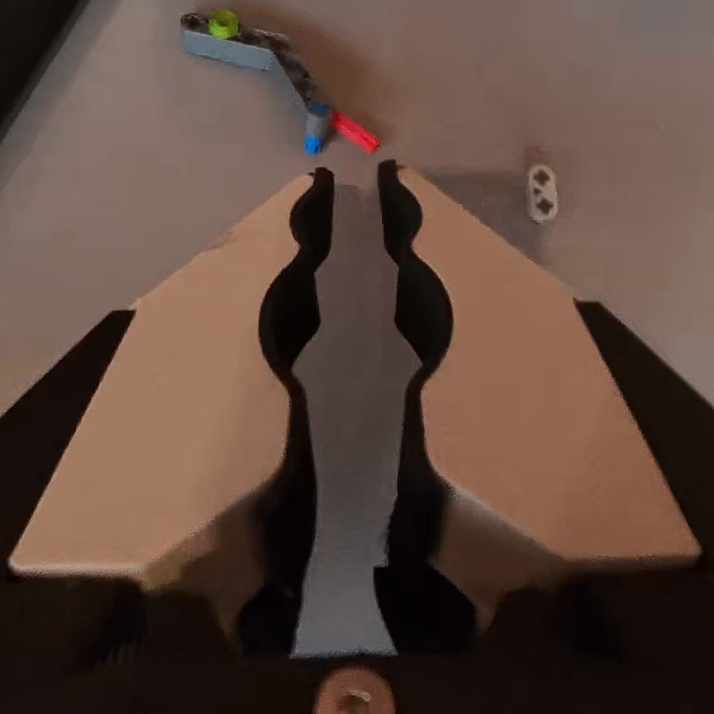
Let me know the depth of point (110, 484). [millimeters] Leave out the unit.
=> 75
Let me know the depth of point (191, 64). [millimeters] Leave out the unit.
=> 180
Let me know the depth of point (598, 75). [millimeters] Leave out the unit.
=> 191
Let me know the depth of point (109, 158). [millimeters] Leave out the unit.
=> 177
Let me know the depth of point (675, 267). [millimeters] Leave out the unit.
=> 191
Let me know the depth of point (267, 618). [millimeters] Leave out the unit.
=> 178
